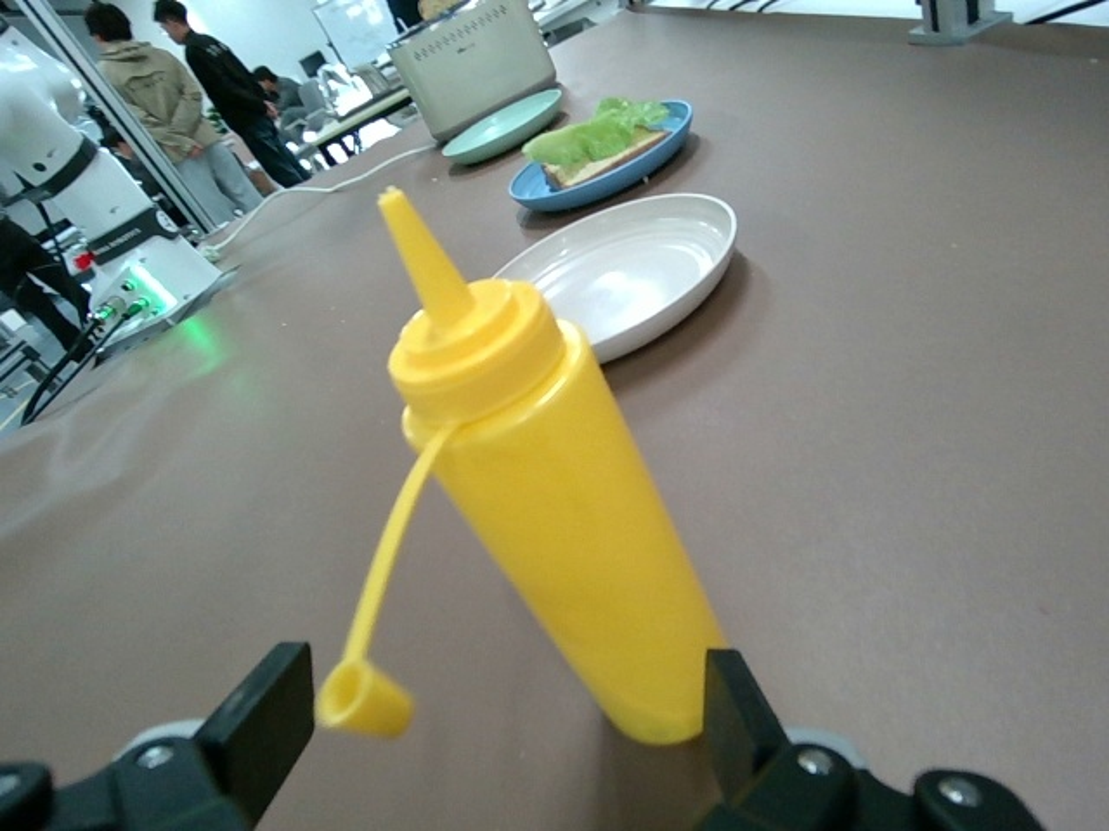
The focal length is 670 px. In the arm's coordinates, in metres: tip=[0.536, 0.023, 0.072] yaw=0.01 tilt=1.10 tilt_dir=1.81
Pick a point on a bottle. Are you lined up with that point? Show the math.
Bottle: at (555, 518)
Going straight down, the gripper lands at: (627, 791)
Offset right in the picture ≈ 0.026 m (measured in the arm's xy plane; from this camera angle, the point appears left of the landing spot)
Offset up in the picture ≈ 0.010 m
Picture right, in the arm's axes = (cos(yaw), sin(yaw)) = (cos(0.01), sin(0.01)) = (1.000, 0.010)
Picture up, in the arm's axes = (-sin(yaw), cos(yaw)) = (-0.010, 1.000)
Move = offset right × picture right + offset up × picture up = 0.026 × (1.000, 0.010) + 0.010 × (-0.010, 1.000) = (0.026, 0.010) m
Goal = tip + move = (0.536, 0.023) + (0.026, 0.010) = (0.562, 0.033) m
Length of the move = √(0.026² + 0.010²) = 0.028 m
Lined up (within 0.02 m)? 0.028 ≥ 0.02, so no
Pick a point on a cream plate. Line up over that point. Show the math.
Cream plate: at (616, 274)
Going straight down, the gripper lands at: (627, 791)
Offset right in the picture ≈ 0.029 m
Offset up in the picture ≈ 0.346 m
Picture right, in the arm's axes = (cos(yaw), sin(yaw)) = (cos(0.01), sin(0.01)) = (1.000, 0.010)
Picture up, in the arm's axes = (-sin(yaw), cos(yaw)) = (-0.010, 1.000)
Move = offset right × picture right + offset up × picture up = 0.029 × (1.000, 0.010) + 0.346 × (-0.010, 1.000) = (0.026, 0.346) m
Goal = tip + move = (0.536, 0.023) + (0.026, 0.346) = (0.562, 0.369) m
Length of the move = √(0.026² + 0.346²) = 0.347 m
Lined up to begin with (within 0.02 m)? 0.347 ≥ 0.02, so no
